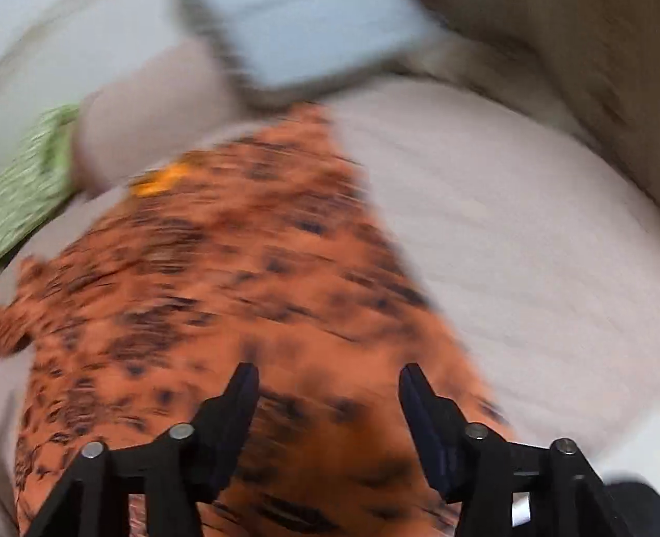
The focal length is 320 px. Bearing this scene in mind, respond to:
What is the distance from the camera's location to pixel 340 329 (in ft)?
0.75

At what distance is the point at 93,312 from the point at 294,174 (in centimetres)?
28.9

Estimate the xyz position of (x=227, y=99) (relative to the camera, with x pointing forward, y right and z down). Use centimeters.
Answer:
(57.6, -21.0, -35.2)

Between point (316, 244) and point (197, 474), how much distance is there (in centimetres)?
23.8

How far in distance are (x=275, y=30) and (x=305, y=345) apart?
513 mm

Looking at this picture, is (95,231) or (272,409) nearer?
(272,409)

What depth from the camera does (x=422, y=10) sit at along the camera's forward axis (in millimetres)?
469

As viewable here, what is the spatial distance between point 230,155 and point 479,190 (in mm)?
329

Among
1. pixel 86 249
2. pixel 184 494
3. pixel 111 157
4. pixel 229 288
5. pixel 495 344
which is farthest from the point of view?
pixel 111 157

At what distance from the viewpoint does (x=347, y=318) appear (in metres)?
0.23

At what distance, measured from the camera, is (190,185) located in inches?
15.97

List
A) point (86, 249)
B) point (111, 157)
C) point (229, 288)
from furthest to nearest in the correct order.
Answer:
point (111, 157), point (86, 249), point (229, 288)

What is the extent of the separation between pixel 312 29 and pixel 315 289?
18.66 inches

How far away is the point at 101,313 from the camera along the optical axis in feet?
0.96

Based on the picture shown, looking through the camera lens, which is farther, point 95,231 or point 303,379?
point 95,231

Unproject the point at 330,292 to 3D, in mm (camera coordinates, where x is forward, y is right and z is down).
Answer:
(253, 0, 19)

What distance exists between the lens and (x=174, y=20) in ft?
2.03

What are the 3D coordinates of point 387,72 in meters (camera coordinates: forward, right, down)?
(0.528, 0.113, -0.379)

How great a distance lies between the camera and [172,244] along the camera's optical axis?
0.34 metres

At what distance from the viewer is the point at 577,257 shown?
0.21m

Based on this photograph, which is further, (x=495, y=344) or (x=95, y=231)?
(x=95, y=231)

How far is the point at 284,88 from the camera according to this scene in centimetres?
47.7

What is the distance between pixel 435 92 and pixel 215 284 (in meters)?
0.45
